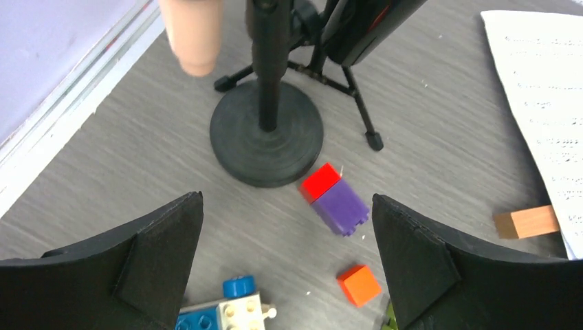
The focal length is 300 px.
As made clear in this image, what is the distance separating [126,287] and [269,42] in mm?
128

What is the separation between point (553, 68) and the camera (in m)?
0.352

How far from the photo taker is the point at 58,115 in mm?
299

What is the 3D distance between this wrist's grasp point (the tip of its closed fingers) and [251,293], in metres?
0.131

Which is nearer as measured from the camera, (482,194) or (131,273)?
(131,273)

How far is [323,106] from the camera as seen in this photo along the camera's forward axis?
31.6 centimetres

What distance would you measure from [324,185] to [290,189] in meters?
0.042

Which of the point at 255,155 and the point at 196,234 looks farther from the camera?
the point at 255,155

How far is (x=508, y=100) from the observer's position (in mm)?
323

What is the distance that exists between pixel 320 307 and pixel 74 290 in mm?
237

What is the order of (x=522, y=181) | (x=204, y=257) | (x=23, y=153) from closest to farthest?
(x=204, y=257) < (x=23, y=153) < (x=522, y=181)

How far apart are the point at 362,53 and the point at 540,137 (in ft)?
0.843

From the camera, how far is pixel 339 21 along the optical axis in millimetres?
187

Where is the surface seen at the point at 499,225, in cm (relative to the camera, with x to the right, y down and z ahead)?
(20.8, 5.9, 29.4)

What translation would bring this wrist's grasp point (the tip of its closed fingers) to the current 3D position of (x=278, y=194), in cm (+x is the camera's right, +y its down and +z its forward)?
(-1.0, 0.9, 13.7)

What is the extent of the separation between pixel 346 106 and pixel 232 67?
0.129 m

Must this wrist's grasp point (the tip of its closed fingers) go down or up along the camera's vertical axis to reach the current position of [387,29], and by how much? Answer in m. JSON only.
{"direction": "up", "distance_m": 0.099}

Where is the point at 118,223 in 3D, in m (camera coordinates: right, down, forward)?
(-0.156, 0.051, 0.266)

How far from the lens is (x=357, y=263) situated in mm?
276

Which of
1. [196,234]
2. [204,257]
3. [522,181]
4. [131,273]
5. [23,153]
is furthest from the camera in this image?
[522,181]

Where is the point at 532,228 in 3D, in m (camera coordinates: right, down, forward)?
(0.226, 0.058, 0.275)

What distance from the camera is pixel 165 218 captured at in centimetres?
10.9

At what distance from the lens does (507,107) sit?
0.337m

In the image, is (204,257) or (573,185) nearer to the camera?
(204,257)

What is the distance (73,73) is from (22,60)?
0.042 metres

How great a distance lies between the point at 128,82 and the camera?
303 millimetres

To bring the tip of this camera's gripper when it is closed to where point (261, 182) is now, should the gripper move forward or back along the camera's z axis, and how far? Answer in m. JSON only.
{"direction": "forward", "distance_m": 0.127}
